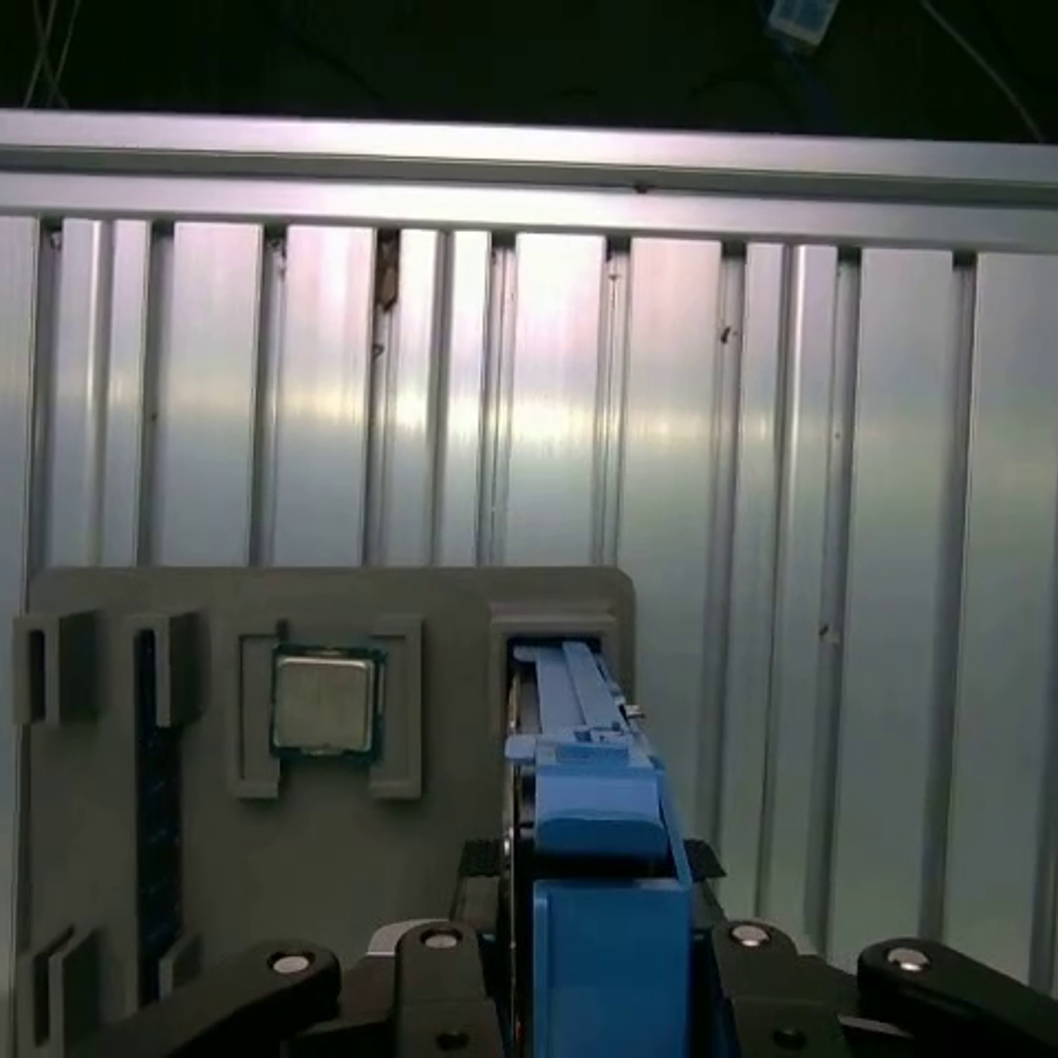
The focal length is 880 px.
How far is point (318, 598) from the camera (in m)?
0.29
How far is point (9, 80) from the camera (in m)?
1.13
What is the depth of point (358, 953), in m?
0.30
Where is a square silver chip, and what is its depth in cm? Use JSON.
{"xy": [322, 693], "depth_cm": 28.3}
